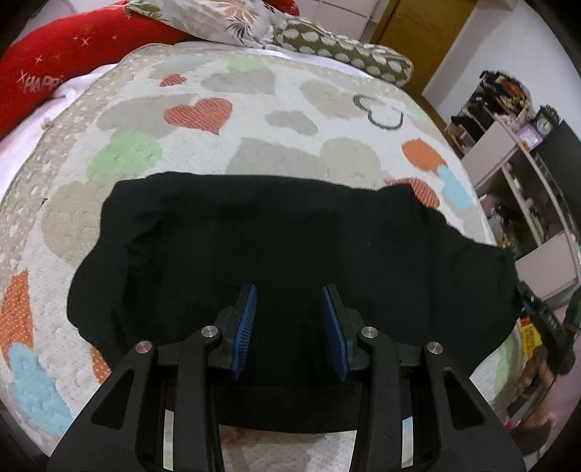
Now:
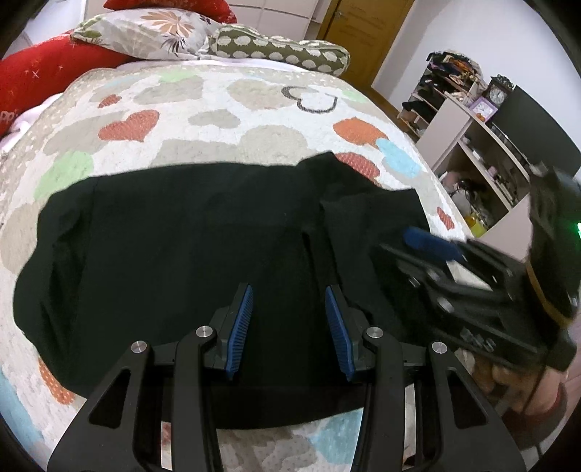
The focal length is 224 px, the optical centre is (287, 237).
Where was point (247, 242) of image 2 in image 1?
[338, 268]
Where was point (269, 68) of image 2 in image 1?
[335, 70]
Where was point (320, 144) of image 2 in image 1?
[391, 166]
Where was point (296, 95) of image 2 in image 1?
[367, 106]
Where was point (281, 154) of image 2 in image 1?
[359, 173]
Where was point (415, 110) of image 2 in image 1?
[463, 126]
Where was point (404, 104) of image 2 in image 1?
[453, 118]
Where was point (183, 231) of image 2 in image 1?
[280, 251]
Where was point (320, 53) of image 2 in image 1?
[385, 62]
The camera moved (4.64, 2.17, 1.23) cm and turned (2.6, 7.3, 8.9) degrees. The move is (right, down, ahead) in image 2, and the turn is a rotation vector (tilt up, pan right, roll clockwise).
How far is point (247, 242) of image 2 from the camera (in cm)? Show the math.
In image 1: (338, 268)
Lens distortion: small
Without the rotation = (338, 268) rotated by (-2.6, -7.3, -8.9) degrees = (314, 272)
Disparity in x = 314 - 247 = 67 px
Pixels from centre = 314 - 287 = 27 px
Depth = (focal length · move right - pixels from centre · move ahead) / disparity = (224 · 4.64 - 27 · 1.23) / 67 = (1039.36 - 33.21) / 67 = 1006.15 / 67 = 15.0 cm
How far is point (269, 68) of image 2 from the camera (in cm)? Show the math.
In image 1: (335, 70)
Lens distortion: too large to triangulate
Depth ≈ 44.7 cm
